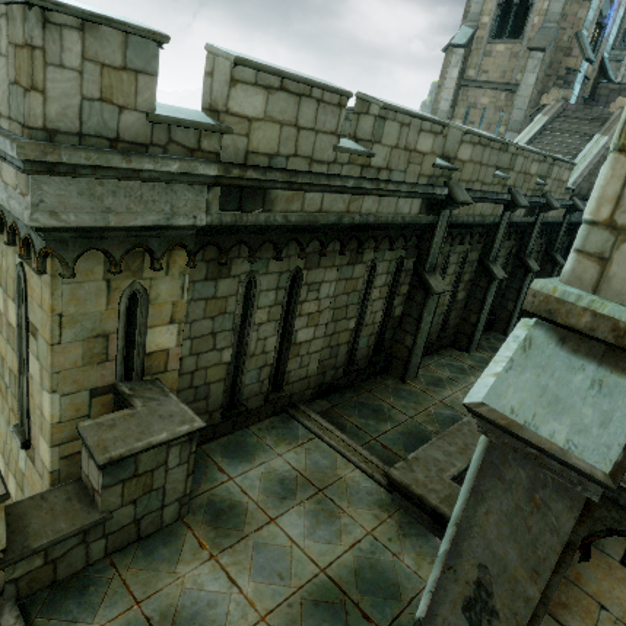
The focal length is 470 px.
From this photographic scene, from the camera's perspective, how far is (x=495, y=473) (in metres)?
2.68

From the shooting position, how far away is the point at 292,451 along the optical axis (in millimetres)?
8265

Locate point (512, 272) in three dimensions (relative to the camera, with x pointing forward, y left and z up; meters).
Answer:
(15.45, -6.71, 1.40)

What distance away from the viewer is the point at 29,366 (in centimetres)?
623

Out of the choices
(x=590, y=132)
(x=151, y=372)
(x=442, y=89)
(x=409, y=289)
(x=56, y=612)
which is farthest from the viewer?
(x=442, y=89)

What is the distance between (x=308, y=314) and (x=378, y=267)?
6.72 ft

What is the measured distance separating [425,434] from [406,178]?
5149 millimetres

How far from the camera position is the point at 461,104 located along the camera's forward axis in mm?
24587

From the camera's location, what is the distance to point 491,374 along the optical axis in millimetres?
2236

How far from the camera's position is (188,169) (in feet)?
17.9

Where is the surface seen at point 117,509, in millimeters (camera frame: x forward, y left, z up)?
(5649, 2295, -2301)

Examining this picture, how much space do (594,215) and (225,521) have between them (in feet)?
20.1

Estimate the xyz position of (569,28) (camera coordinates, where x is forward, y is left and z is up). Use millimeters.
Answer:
(21059, -12033, 13363)

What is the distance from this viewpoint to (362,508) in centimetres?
733

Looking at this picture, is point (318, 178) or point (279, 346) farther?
point (279, 346)

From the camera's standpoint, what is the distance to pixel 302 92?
20.8 feet

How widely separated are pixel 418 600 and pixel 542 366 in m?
5.17

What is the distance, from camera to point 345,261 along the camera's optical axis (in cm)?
888

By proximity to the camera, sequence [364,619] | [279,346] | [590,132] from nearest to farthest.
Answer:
[364,619] → [279,346] → [590,132]

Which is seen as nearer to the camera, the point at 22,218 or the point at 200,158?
the point at 22,218

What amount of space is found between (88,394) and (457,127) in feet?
28.2

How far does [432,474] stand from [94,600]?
4.82 meters

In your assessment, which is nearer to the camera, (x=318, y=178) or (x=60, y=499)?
(x=60, y=499)
